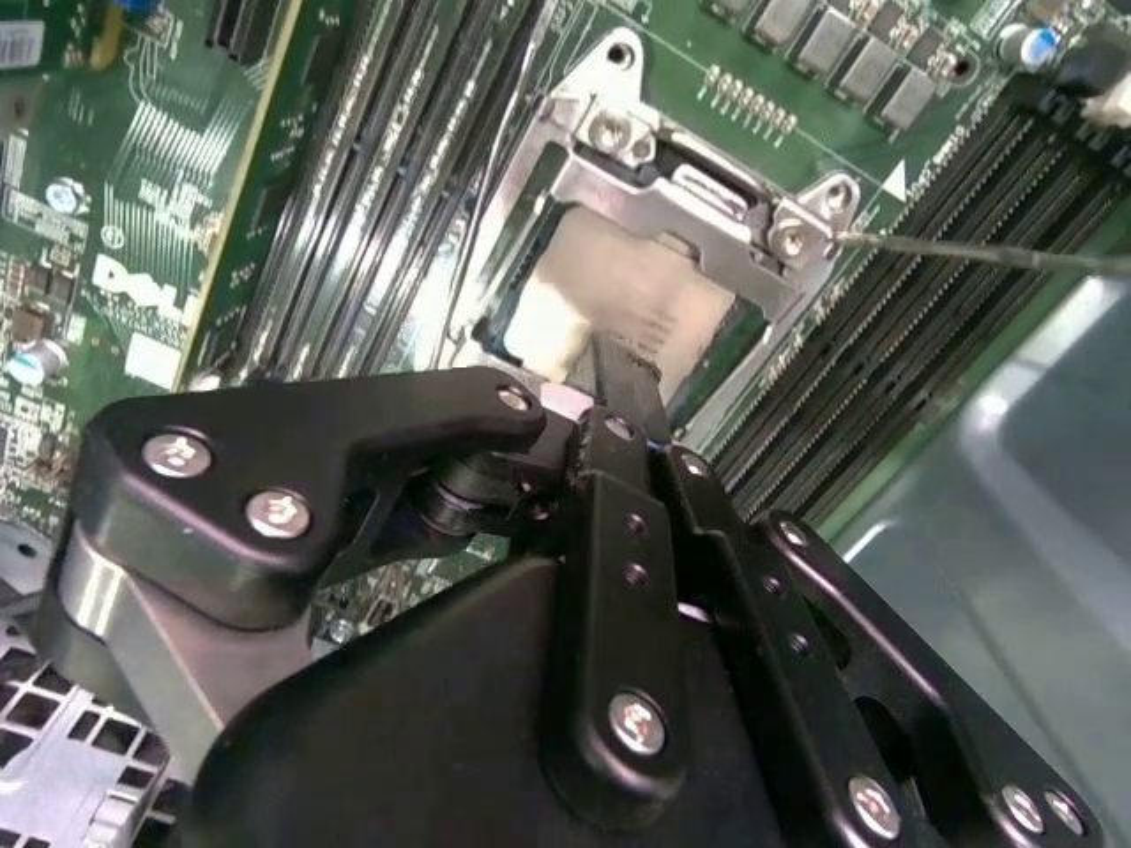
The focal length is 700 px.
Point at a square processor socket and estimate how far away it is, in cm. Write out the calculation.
Position in the image: (610, 281)
Edges: (528, 278), (706, 348)
Span in the image = √((706 − 528)² + (348 − 278)²) = 191 px
Physical span ≈ 4.5 cm
Distance from the camera = focal length × physical span ÷ span in the image = 700 × 4.5 ÷ 191 = 16.5 cm
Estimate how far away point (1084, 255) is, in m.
0.163
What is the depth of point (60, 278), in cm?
16.6
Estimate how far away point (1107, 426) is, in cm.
15.1
